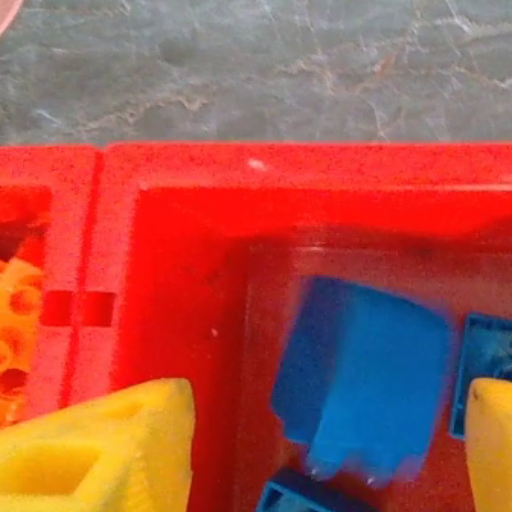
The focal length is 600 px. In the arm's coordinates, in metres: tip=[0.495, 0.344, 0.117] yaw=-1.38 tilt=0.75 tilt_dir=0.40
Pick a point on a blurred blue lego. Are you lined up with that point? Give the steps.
Blurred blue lego: pixel (363, 395)
Going straight down, the gripper lands at: (369, 390)
Error right in the image ≈ -0.001 m
Error up in the image ≈ -0.002 m
Image right, in the arm's axes = (cos(yaw), sin(yaw)) = (cos(-1.38), sin(-1.38)) = (0.190, -0.982)
Image up, in the arm's axes = (-sin(yaw), cos(yaw)) = (0.982, 0.190)
Move = error right × image right + error up × image up = -0.001 × (0.190, -0.982) + (-0.002) × (0.982, 0.190) = (-0.002, 0.001) m
Goal = tip + move = (0.495, 0.344) + (-0.002, 0.001) = (0.493, 0.345) m
Distance to move = √((-0.002)² + 0.001²) = 0.002 m
Lined up (within 0.02 m)? 0.002 < 0.02, so yes
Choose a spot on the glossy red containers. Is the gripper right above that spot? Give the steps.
Glossy red containers: pixel (384, 168)
Going straight down, the gripper lands at: (369, 390)
Error right in the image ≈ 0.008 m
Error up in the image ≈ 0.042 m
Image right, in the arm's axes = (cos(yaw), sin(yaw)) = (cos(-1.38), sin(-1.38)) = (0.190, -0.982)
Image up, in the arm's axes = (-sin(yaw), cos(yaw)) = (0.982, 0.190)
Move = error right × image right + error up × image up = 0.008 × (0.190, -0.982) + 0.042 × (0.982, 0.190) = (0.043, 0.000) m
Goal = tip + move = (0.495, 0.344) + (0.043, 0.000) = (0.538, 0.344) m
Distance to move = √(0.043² + 0.000²) = 0.043 m
Lined up (within 0.02 m)? 0.043 ≥ 0.02, so no
